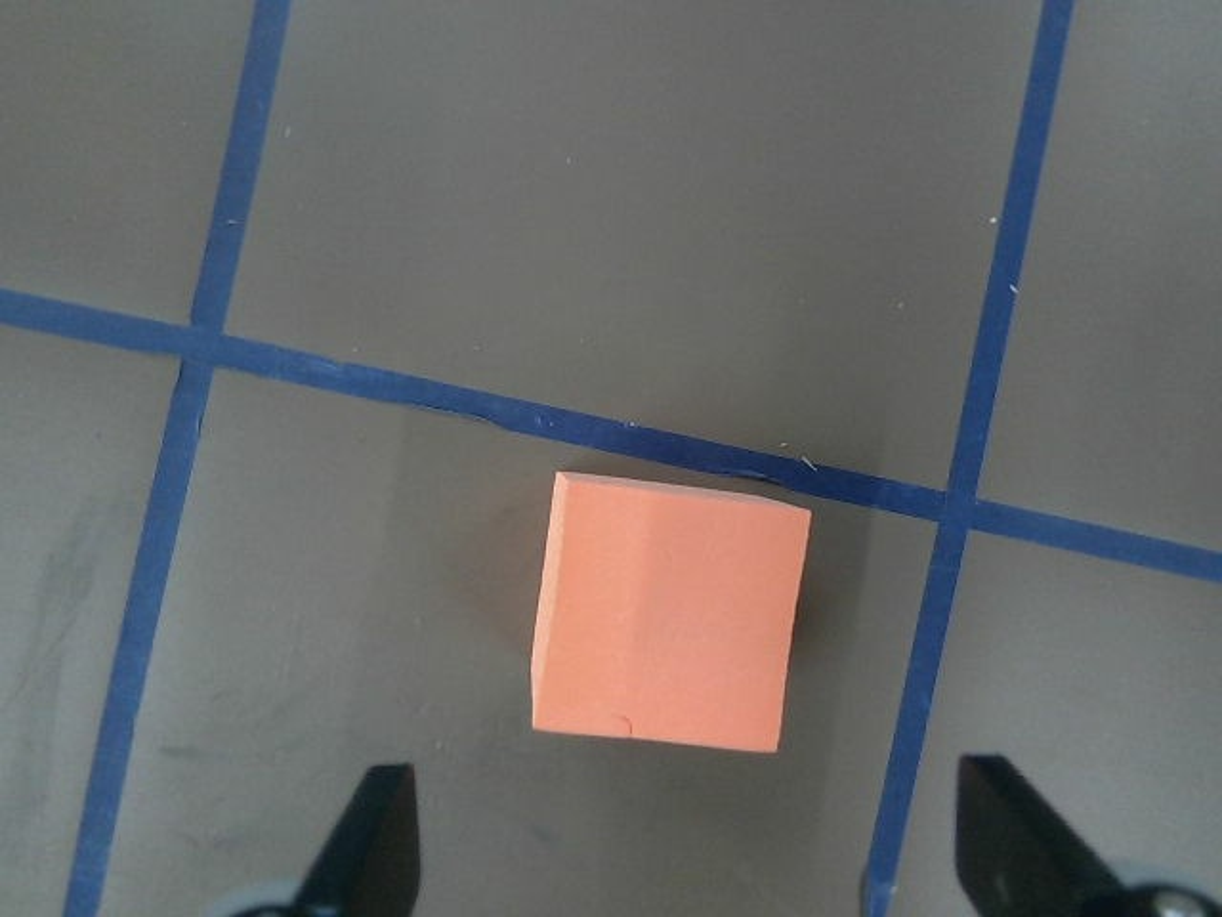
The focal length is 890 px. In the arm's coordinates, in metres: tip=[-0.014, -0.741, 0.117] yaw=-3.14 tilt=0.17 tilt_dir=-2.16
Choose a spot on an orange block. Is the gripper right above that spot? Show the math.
Orange block: pixel (669, 612)
Going straight down, the gripper lands at: (646, 712)
Gap right in the image ≈ 0.005 m
Gap up in the image ≈ 0.024 m
Image right, in the arm's axes = (cos(yaw), sin(yaw)) = (cos(-3.14), sin(-3.14)) = (-1.000, -0.002)
Image up, in the arm's axes = (-sin(yaw), cos(yaw)) = (0.002, -1.000)
Move = gap right × image right + gap up × image up = 0.005 × (-1.000, -0.002) + 0.024 × (0.002, -1.000) = (-0.005, -0.024) m
Target = tip + move = (-0.014, -0.741) + (-0.005, -0.024) = (-0.019, -0.765) m
Distance to move = √((-0.005)² + (-0.024)²) = 0.025 m
Lined up (within 0.02 m)? 0.025 ≥ 0.02, so no
